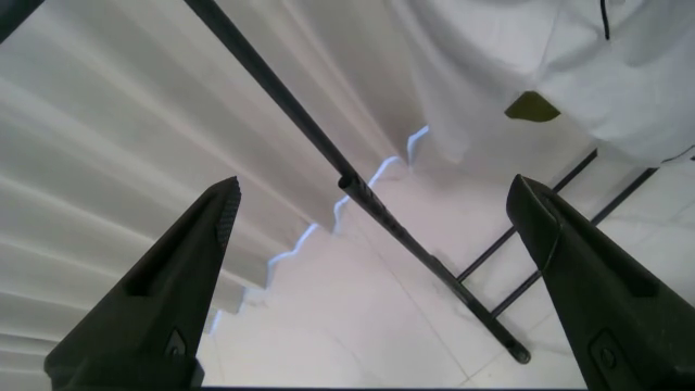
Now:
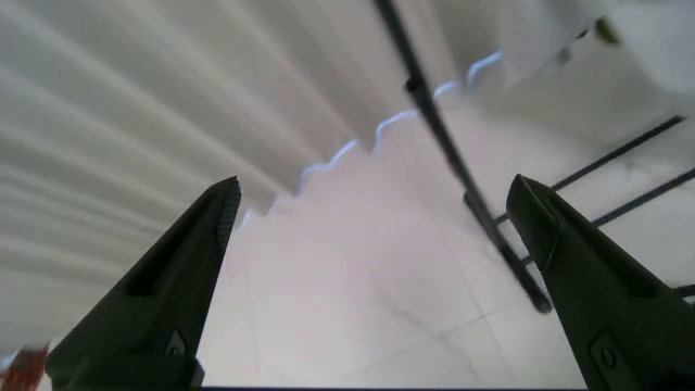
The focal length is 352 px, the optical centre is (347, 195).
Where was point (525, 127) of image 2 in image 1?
[465, 186]
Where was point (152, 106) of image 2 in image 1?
[108, 227]
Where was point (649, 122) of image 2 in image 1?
[565, 166]
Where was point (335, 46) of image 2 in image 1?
[280, 143]
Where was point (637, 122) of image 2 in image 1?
[556, 167]
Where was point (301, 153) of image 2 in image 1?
[264, 245]
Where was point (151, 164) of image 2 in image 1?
[110, 283]
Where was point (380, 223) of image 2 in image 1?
[352, 300]
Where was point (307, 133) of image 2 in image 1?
[267, 224]
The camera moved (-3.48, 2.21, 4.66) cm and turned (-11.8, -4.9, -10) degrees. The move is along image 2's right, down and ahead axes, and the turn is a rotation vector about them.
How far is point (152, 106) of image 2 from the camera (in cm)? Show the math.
Match in image 1: (108, 227)
Lens distortion: small
Corrected for the turn = (108, 227) rotated by (11.8, 4.9, 10) degrees = (151, 117)
Shift in y = 117 - 106 = 11 px
Pixels from centre = 117 - 195 = -78 px
Depth = (focal length × move down - pixels from centre × move ahead) / shift = (352 × 2.21 - (-78) × 4.66) / 11 = (777.92 - (-363.48)) / 11 = 1141.4 / 11 = 103.8 cm
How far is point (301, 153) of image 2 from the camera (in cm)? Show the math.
Match in image 1: (264, 245)
Lens distortion: small
Corrected for the turn = (264, 245) rotated by (11.8, 4.9, 10) degrees = (294, 160)
Shift in x = 294 - 301 = -7 px, too small to triangulate
Depth by eye ≈ 144.8 cm
